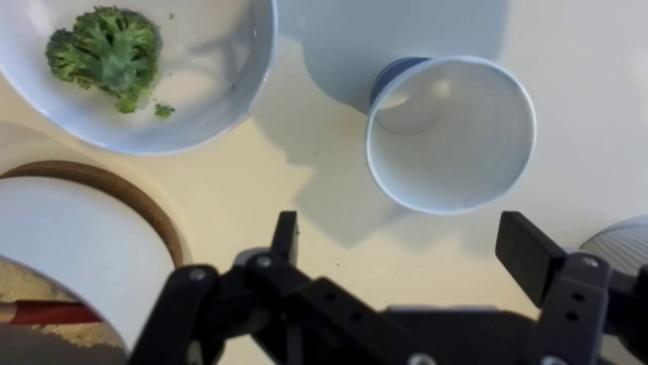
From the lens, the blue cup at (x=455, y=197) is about 20.9cm away.
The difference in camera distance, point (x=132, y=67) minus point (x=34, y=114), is -6.2cm.
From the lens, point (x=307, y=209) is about 33.6cm away.
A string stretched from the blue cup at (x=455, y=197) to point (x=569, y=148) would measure 17.5cm.
